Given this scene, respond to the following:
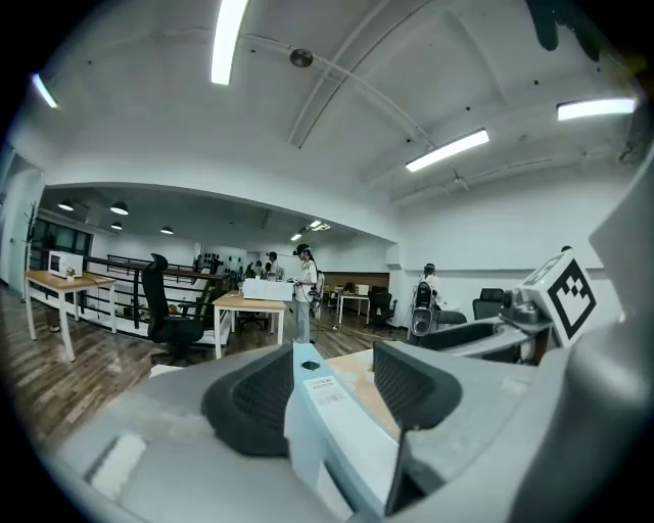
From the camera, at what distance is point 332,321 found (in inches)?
150.63

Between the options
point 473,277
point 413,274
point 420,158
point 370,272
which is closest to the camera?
point 420,158

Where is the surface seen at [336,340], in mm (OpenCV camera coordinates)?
(75, 1335, 2591)

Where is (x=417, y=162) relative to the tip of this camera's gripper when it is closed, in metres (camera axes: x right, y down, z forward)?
(1.164, -1.483, 1.624)

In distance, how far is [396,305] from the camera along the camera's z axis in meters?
3.39

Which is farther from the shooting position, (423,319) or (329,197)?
(329,197)

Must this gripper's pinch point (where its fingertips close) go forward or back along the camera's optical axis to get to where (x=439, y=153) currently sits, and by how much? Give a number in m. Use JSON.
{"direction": "forward", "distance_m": 1.354}

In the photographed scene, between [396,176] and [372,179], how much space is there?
525 mm

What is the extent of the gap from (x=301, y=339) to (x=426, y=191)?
11.912ft

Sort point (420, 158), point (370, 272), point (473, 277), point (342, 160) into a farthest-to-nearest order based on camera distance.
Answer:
point (370, 272) → point (342, 160) → point (473, 277) → point (420, 158)

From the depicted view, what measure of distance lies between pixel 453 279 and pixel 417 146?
2.46 m

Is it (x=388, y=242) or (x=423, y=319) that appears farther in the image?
(x=388, y=242)

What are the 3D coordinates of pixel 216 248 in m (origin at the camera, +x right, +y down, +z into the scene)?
(-4.101, -0.614, 4.660)

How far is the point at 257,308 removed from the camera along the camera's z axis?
59.99 inches

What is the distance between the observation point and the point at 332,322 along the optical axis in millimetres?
3721

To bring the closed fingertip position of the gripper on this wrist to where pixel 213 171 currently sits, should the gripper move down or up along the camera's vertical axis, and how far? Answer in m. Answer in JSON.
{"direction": "up", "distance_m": 1.420}

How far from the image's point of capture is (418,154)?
2.11 m

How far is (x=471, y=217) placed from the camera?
7.106ft

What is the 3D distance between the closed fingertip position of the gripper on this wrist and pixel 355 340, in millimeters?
2897

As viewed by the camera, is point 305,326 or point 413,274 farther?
point 413,274

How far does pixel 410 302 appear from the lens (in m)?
3.13

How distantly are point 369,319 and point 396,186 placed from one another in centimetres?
328.9

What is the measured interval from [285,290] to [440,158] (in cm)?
271.4

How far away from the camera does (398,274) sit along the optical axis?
3.51 meters

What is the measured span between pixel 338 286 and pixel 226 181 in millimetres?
4753

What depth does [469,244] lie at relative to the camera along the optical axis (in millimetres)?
2199

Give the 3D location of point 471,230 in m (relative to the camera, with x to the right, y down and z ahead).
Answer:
(2.493, -0.644, 2.171)
